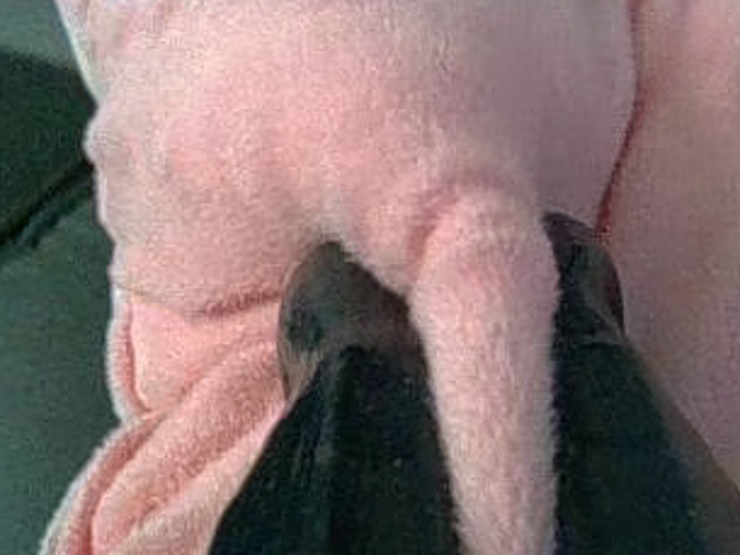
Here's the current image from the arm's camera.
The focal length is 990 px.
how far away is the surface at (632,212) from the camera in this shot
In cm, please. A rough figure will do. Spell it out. twelve centimetres
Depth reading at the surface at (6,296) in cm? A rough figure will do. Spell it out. thirty-four centimetres
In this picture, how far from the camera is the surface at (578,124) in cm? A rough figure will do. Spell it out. twelve centimetres
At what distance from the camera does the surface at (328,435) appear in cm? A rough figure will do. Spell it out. seven centimetres
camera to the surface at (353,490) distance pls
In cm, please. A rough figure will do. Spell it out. six centimetres
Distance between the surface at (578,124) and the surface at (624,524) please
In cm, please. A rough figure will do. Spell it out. six centimetres
